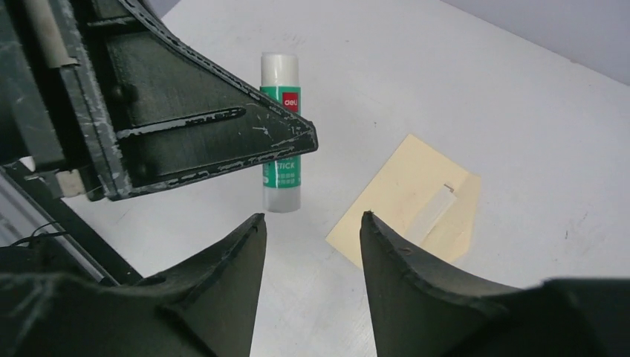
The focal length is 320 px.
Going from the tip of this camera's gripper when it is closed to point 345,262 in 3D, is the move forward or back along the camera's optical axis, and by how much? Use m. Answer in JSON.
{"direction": "forward", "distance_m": 0.315}

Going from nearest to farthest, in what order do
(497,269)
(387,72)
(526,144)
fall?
1. (497,269)
2. (526,144)
3. (387,72)

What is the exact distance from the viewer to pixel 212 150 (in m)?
0.138

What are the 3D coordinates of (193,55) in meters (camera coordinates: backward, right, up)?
(-0.126, -0.048, 0.050)

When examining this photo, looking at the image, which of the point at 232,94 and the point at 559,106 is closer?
the point at 232,94

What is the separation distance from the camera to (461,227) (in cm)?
46.3

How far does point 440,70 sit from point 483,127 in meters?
0.126

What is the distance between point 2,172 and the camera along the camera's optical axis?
562mm

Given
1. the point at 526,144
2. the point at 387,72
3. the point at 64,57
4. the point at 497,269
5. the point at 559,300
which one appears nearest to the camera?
the point at 559,300

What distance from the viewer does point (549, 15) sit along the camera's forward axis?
20.05 inches

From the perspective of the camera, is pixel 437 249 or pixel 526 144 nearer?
pixel 437 249

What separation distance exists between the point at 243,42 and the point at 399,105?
0.319 meters

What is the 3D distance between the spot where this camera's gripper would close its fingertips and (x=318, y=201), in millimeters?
347

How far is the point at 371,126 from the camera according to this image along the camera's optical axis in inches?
20.91

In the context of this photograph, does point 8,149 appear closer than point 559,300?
No

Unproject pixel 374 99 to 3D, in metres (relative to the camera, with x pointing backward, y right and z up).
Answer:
(-0.548, 0.100, 0.140)

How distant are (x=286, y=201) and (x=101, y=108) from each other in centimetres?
8.4

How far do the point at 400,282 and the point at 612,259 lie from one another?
53.4 cm

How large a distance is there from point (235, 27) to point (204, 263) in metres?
0.637

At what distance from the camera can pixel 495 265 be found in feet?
1.466

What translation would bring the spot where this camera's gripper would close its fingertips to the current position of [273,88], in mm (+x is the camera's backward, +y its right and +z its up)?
(-1, -18, 61)

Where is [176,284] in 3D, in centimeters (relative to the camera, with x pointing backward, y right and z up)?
(-6.9, -3.0, -2.2)

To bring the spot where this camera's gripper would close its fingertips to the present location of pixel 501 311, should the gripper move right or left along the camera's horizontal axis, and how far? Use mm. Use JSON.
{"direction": "right", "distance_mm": 26}

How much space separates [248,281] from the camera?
0.107m

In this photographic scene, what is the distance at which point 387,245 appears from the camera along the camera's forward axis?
10.1 centimetres

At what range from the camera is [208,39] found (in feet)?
2.029

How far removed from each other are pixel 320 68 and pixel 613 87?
1.589ft
